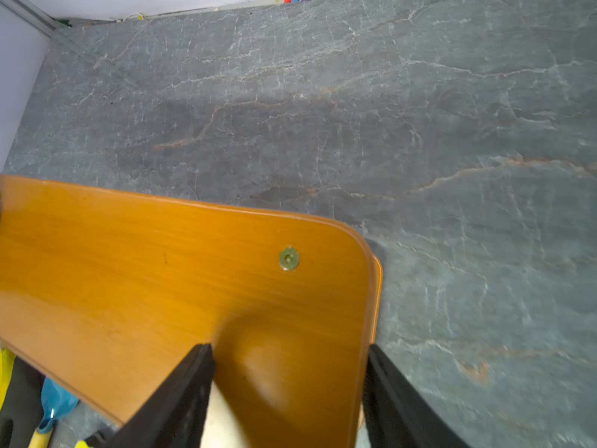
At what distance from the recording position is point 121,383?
10.3 centimetres

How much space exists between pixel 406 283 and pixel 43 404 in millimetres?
454

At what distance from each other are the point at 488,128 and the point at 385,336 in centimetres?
17.9

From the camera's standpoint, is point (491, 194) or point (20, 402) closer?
point (491, 194)

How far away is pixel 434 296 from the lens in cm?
20.7

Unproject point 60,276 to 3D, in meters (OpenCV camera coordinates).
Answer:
(-0.133, 0.027, 0.132)

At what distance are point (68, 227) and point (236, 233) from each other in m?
0.12

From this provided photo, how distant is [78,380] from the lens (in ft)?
0.36

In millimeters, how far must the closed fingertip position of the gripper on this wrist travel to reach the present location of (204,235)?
57

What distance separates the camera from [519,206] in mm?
200

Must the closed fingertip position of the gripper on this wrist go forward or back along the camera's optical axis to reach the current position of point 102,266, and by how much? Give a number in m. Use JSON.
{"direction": "forward", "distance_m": 0.027}

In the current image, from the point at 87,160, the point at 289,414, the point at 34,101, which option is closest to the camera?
the point at 289,414

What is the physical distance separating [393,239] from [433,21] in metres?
0.20

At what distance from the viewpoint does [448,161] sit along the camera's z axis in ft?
0.72

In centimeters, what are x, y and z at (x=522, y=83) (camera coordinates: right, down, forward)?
(18.0, -10.6, 21.3)

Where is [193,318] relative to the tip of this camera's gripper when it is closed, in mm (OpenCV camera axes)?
(-37, -13, 3)

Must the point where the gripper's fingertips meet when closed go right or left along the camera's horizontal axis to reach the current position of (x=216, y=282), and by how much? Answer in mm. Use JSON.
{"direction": "left", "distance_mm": 27}

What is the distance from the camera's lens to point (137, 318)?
10.8 cm

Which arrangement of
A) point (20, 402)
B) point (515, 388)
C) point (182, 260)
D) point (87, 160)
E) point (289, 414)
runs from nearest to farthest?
point (289, 414), point (182, 260), point (515, 388), point (20, 402), point (87, 160)

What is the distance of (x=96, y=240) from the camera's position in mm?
129

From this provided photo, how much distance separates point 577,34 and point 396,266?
0.718 feet

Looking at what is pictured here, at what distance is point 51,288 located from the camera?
13.2 centimetres

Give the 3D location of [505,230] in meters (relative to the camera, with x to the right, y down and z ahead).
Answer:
(0.155, 0.004, 0.201)

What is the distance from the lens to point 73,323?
119mm

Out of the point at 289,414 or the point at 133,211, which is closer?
the point at 289,414

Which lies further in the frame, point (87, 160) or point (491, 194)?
point (87, 160)

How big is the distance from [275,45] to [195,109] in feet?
0.41
